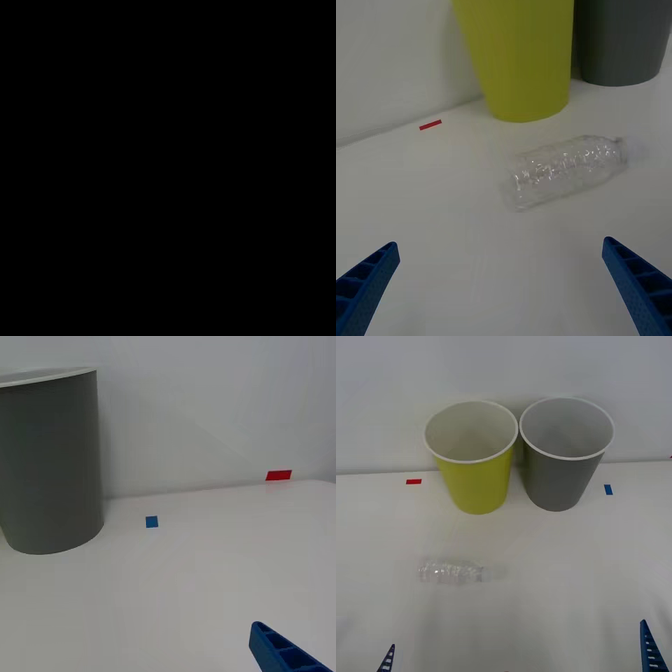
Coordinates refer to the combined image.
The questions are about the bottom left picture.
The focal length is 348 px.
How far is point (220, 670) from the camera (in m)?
0.292
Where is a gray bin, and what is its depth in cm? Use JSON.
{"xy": [32, 458], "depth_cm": 43.1}
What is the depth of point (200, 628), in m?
0.340
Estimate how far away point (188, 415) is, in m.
0.565
